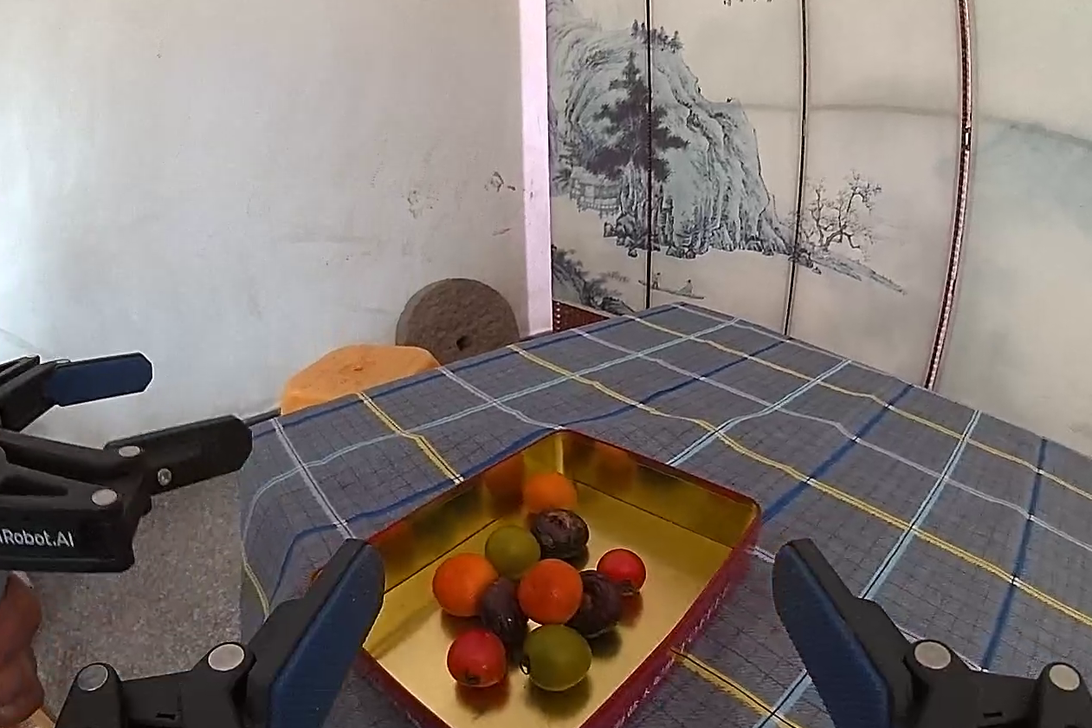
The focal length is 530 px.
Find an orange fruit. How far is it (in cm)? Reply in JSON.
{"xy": [549, 588], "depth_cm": 27.3}
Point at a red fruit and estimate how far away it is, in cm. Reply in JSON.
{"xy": [477, 659], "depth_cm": 24.9}
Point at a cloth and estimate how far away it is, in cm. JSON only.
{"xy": [992, 542], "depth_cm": 33.5}
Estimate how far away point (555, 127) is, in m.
1.721
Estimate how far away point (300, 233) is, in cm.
144.9
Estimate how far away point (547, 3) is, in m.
1.523
